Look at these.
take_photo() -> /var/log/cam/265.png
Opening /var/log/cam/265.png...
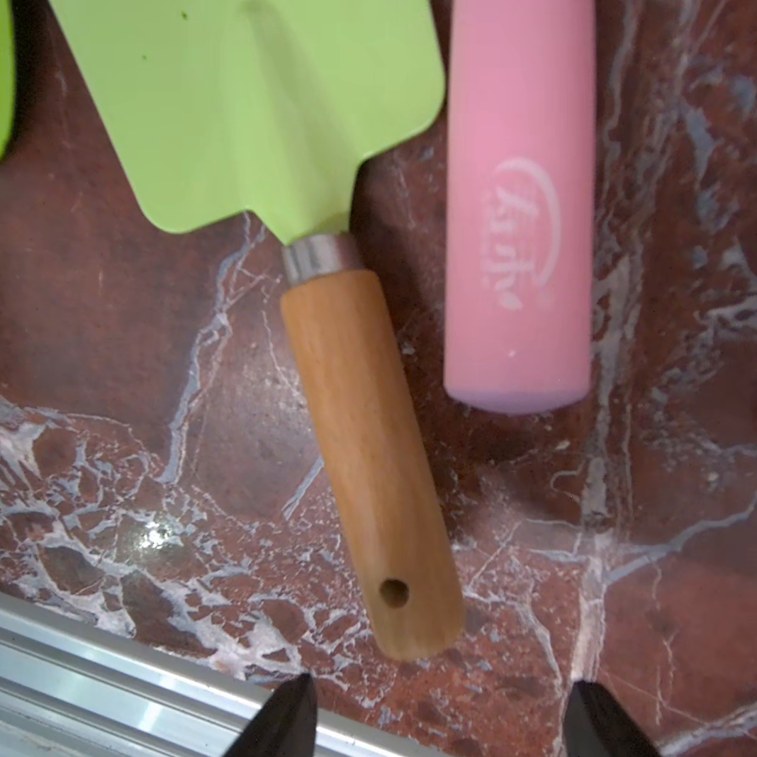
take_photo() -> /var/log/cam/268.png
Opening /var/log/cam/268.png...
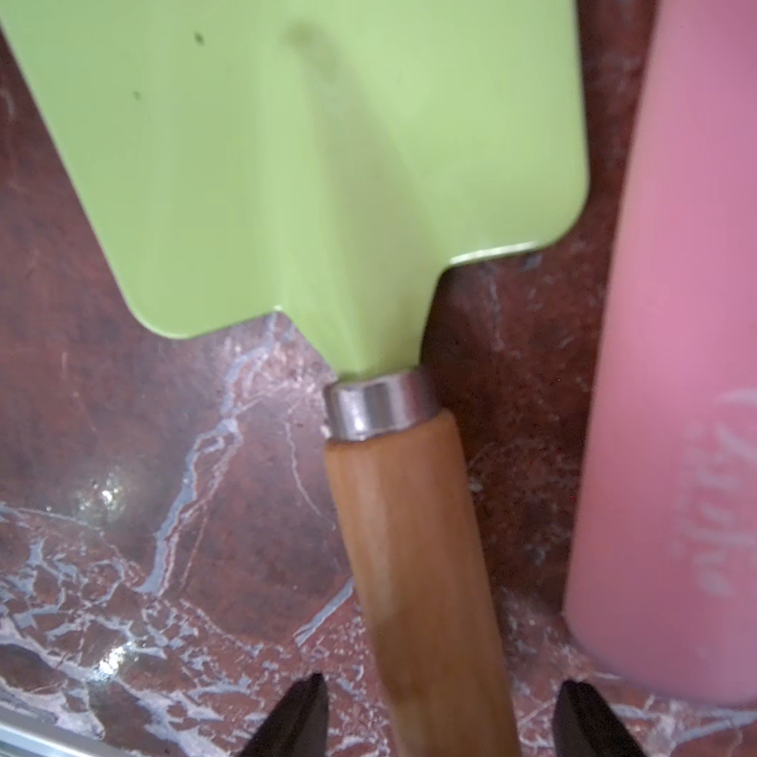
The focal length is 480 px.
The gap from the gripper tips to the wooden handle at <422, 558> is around 3.8 cm.
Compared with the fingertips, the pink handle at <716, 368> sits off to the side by 2.8 cm to the right.
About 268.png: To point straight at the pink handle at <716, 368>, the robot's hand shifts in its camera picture up.
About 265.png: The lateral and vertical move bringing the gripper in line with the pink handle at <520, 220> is 1.2 cm to the right and 8.2 cm up.
